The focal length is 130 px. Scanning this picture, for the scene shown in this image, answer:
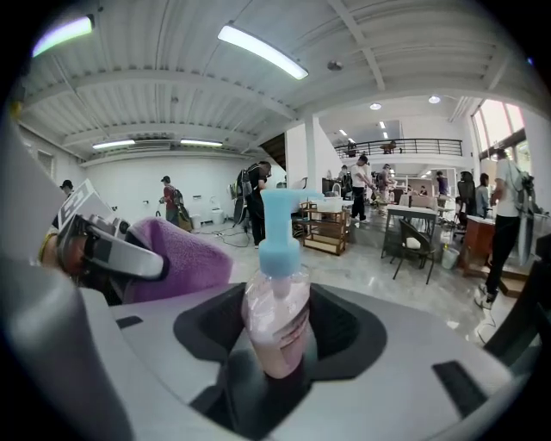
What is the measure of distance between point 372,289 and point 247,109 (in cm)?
380.6

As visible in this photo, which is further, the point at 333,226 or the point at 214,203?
the point at 214,203

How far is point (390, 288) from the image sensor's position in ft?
3.400

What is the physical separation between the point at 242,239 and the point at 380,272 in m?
2.602

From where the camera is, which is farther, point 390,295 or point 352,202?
point 352,202

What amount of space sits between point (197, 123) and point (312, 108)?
2777mm

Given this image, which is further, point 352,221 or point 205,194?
point 205,194

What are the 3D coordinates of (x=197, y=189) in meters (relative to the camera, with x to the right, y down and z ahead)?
(-2.865, -1.105, 4.097)

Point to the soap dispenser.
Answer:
[277, 313]

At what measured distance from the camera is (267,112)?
8.200 feet

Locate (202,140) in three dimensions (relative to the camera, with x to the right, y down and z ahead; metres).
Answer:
(-2.061, -2.183, 2.906)

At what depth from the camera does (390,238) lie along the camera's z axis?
67.40 inches

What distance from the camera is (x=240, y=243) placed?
2601mm

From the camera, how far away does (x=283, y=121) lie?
2.751 metres

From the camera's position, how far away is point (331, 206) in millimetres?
1801

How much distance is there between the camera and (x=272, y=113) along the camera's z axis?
8.352 feet

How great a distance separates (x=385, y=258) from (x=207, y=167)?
5511mm

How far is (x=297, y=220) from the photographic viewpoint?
2.896 metres
